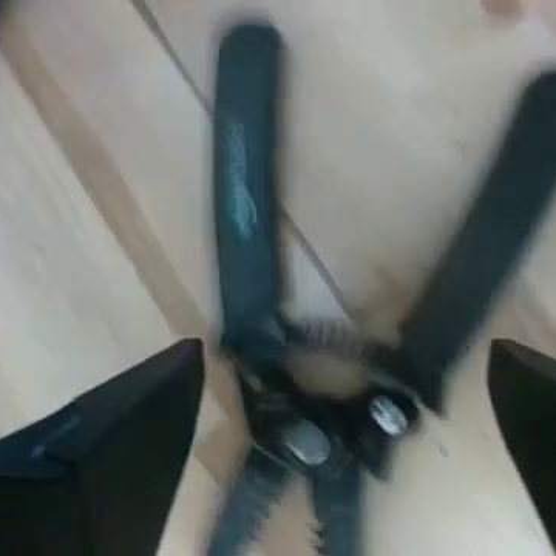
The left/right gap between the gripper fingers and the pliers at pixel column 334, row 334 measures 0.6 centimetres to the left.
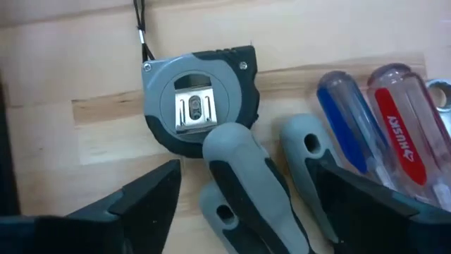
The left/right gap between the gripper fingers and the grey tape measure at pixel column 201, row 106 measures 2.4 centimetres to the left.
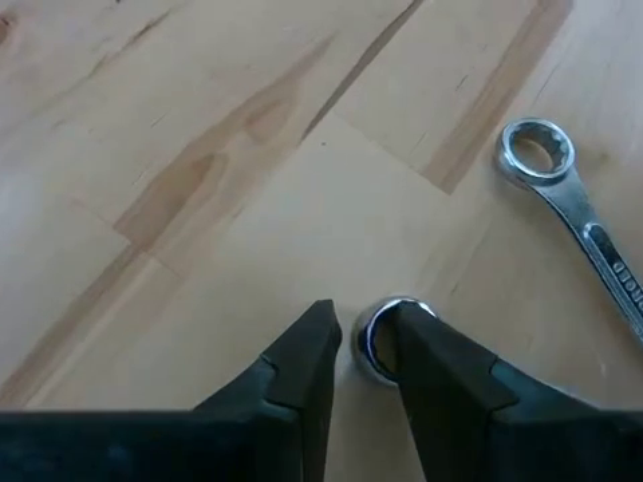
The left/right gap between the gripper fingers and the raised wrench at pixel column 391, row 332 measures 0.6 centimetres to the right.
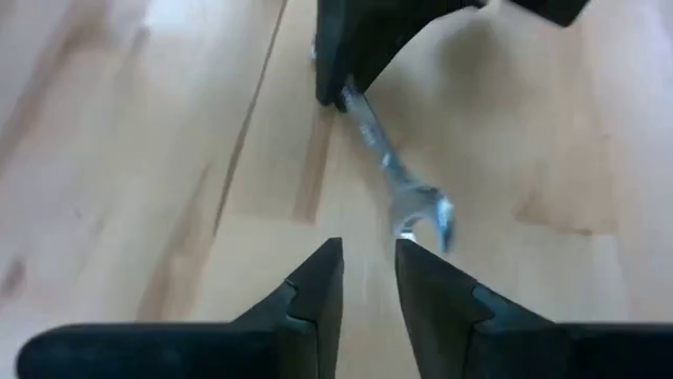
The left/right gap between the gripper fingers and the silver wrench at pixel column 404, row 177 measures 1.9 centimetres to the right.
